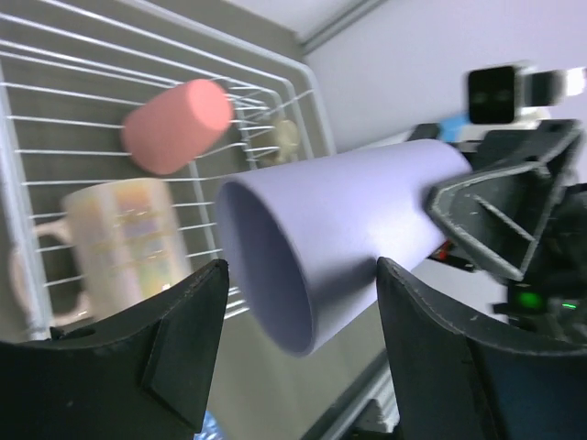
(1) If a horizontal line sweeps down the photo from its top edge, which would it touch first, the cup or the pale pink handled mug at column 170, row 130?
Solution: The pale pink handled mug.
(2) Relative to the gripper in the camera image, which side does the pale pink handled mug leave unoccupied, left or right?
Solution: Right.
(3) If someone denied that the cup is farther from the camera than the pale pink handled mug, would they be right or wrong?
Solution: Right.
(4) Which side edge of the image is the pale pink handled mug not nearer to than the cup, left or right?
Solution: Right.
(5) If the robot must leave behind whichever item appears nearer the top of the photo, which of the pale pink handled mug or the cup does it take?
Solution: The cup.
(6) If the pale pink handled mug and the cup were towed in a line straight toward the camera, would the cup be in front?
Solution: Yes.
